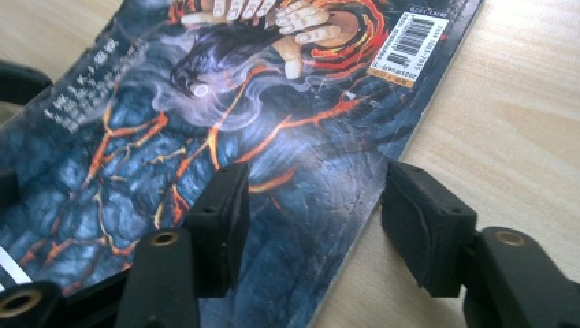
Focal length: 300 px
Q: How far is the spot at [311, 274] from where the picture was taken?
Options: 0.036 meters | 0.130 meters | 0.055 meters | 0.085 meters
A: 0.085 meters
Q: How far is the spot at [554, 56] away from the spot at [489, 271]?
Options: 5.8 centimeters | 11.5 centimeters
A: 11.5 centimeters
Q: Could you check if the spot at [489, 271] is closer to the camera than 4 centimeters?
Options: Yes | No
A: No
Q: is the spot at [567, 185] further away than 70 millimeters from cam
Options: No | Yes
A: Yes
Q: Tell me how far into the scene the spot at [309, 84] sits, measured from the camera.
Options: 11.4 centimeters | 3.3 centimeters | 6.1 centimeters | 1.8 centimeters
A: 11.4 centimeters
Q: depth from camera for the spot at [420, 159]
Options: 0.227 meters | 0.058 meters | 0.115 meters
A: 0.115 meters
